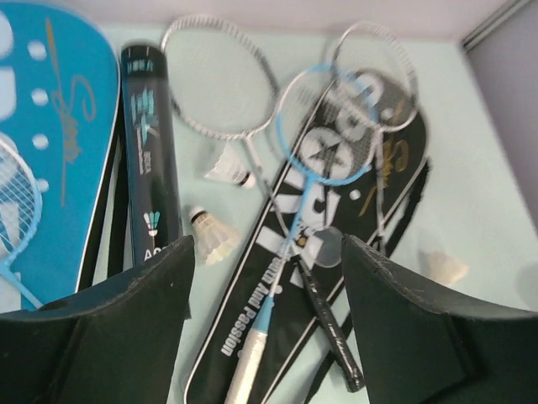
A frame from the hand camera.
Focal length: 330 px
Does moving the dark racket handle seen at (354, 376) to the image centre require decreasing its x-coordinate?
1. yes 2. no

1.

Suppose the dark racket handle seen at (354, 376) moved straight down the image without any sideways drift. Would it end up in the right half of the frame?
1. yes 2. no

1.

